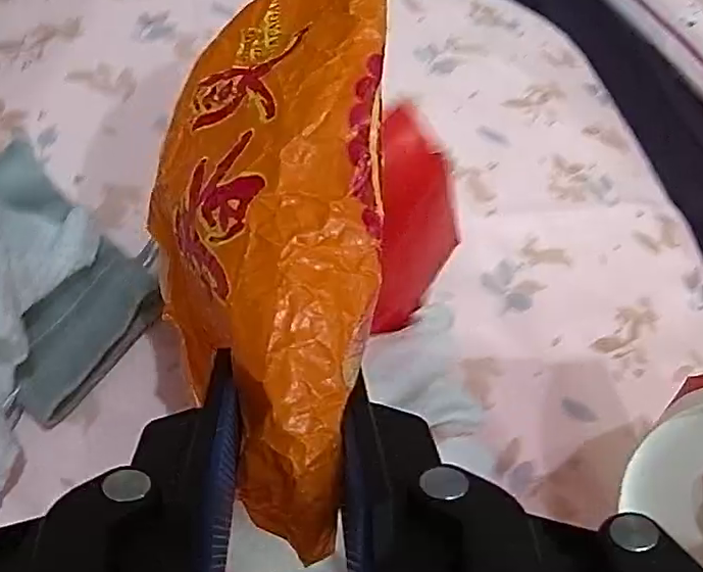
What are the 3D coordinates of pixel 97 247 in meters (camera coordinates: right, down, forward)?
(-0.094, -0.013, 0.220)

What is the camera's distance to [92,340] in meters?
0.20

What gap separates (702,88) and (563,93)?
164 mm

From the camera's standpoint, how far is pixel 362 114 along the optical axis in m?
0.12

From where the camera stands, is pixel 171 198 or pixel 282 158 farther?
pixel 171 198

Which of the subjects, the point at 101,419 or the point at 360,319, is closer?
the point at 360,319

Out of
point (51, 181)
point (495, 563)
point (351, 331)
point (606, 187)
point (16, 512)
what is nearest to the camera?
point (495, 563)

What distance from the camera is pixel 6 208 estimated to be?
210 mm

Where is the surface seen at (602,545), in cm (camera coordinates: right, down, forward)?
(3.3, 3.4, 7.2)

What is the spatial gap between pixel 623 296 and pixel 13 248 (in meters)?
0.27

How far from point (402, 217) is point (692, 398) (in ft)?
0.34

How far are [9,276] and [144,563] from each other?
0.480 ft

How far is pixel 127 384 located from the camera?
0.20 m

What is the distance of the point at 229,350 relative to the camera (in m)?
0.11

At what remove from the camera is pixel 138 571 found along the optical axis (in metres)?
0.07

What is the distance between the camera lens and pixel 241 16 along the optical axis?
140 mm

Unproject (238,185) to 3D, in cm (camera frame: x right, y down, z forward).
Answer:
(-2.1, -1.9, 11.5)

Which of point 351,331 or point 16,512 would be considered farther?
point 16,512

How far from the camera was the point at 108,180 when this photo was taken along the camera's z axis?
24.4 cm

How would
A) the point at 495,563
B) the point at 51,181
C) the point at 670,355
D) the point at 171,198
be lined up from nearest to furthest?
1. the point at 495,563
2. the point at 171,198
3. the point at 51,181
4. the point at 670,355

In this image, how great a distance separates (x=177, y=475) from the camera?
0.08m

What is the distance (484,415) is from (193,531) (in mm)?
179
